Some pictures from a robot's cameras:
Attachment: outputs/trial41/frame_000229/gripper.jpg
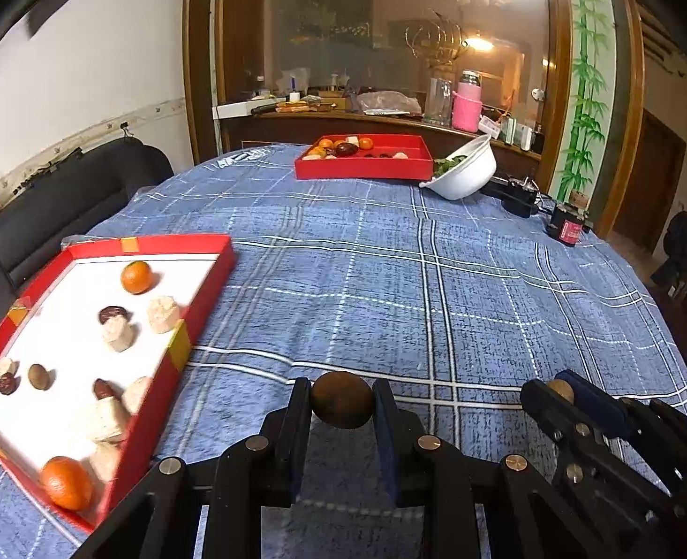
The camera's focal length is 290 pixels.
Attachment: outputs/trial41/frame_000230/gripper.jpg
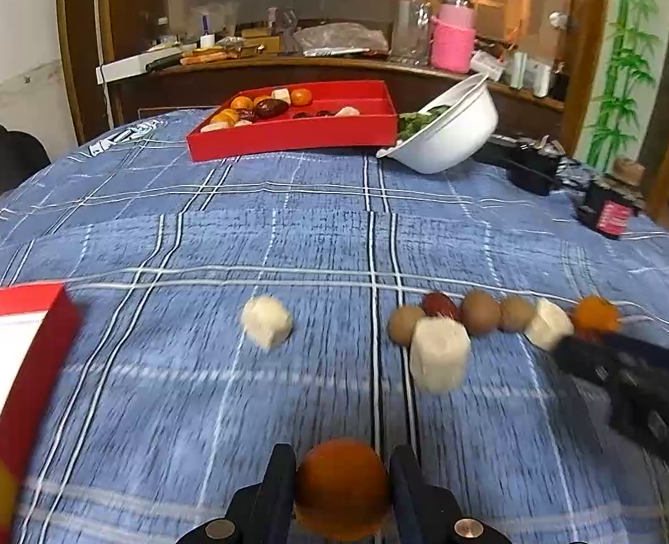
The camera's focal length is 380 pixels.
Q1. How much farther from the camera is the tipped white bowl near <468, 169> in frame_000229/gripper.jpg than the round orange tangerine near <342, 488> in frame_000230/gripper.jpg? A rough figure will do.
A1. 27 cm

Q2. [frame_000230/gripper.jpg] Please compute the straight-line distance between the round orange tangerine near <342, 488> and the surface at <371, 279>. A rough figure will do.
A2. 15 cm

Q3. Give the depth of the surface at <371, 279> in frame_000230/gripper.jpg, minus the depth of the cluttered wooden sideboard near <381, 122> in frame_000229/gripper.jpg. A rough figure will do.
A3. -53 cm

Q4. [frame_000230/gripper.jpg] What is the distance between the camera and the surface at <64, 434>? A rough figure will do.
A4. 14 cm

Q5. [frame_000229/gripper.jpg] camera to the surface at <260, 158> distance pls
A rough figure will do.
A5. 58 cm

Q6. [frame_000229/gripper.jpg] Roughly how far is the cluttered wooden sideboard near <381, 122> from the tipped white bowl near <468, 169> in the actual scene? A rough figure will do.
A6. 51 cm

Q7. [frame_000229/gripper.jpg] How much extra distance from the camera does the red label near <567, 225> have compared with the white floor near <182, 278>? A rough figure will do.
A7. 11 cm

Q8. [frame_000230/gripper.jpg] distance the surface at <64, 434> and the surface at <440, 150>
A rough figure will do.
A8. 36 cm

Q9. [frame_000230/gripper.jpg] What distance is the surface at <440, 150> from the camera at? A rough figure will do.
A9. 34 cm

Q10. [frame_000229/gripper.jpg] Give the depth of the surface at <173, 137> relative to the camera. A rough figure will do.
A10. 126 cm

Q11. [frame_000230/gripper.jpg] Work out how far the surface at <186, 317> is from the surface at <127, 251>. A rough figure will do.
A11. 10 cm

